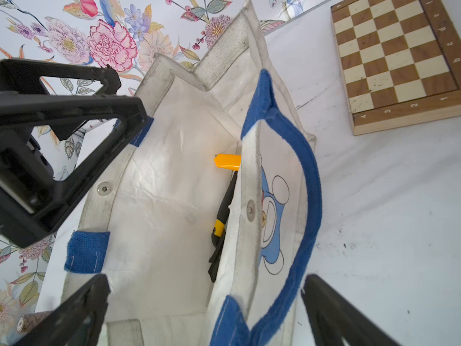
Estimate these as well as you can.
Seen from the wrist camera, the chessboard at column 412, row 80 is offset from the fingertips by 27.2 cm right.
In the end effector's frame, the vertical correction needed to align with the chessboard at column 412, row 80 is 7.1 cm up.
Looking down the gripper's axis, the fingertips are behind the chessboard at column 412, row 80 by 22.7 cm.
